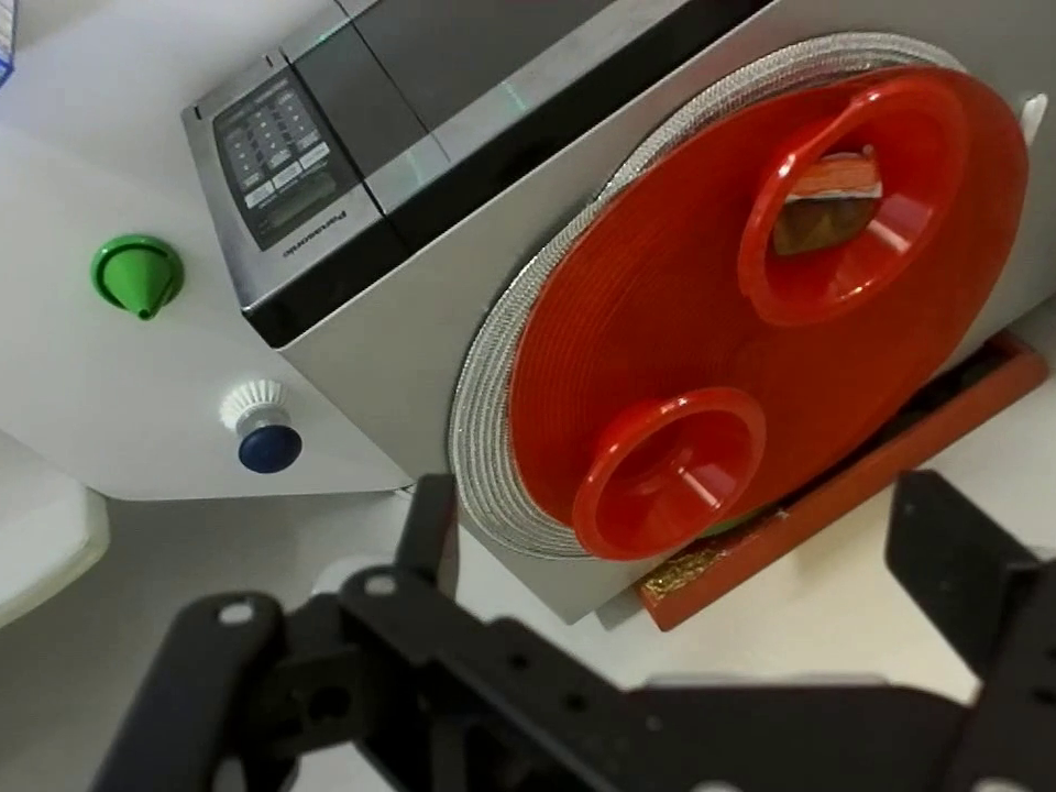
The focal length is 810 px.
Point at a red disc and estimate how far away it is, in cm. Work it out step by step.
Location: (603, 337)
Endpoints: (532, 498), (997, 96)
Size in pixels = √((997 − 532)² + (498 − 96)²) = 615 px
Real size ≈ 39.7 cm
Distance from the camera = focal length × real size / size in pixels = 810 × 39.7 / 615 = 52.3 cm
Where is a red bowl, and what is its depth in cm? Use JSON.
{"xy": [681, 447], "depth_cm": 60.4}
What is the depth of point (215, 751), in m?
0.085
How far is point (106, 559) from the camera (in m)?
1.045
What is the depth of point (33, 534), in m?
0.800
